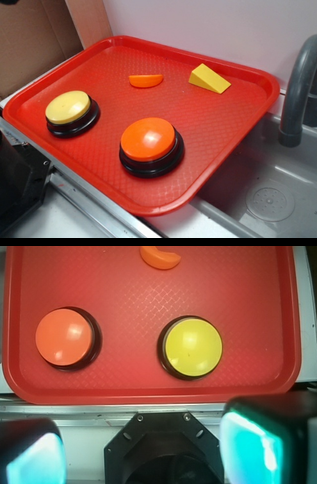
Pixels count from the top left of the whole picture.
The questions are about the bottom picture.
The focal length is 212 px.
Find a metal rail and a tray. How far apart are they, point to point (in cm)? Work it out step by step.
Metal rail: pixel (142, 409), depth ≈ 27.6 cm
Tray: pixel (251, 294), depth ≈ 29.9 cm
Gap in the image plane ≈ 22.3 cm
Depth gap = 29.9 - 27.6 = 2.3 cm
Total distance = √(gap in the image plane² + depth gap²) = √(22.3² + 2.3²) = 22.4 cm
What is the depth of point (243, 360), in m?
0.293
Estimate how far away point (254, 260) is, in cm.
30.2
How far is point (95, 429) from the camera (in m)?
0.282
